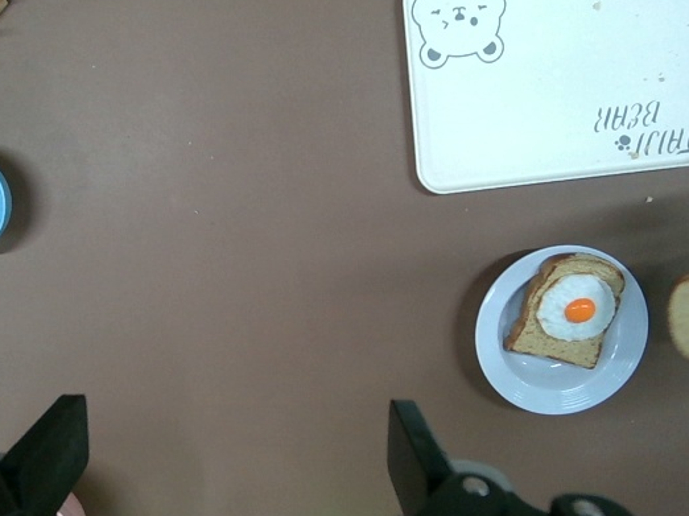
Q1. Width across the egg toast at x=568, y=314, please. I need it in meters. A rough figure will do. Format: JSON
A1. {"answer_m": 0.11}

Q2. I'd like to know the width of the white plate at x=541, y=386. I need it in meters. A rough figure will do. Format: JSON
A2. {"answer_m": 0.22}

Q3. In this picture, how far from the camera is the white plate at x=541, y=386, in meters? A rough figure will do. Format: JSON
A3. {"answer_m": 0.66}

Q4. Estimate the real-world distance between the egg toast at x=568, y=314 and the white plate at x=541, y=386. I need it in meters. A rough figure will do. Format: JSON
A4. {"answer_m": 0.11}

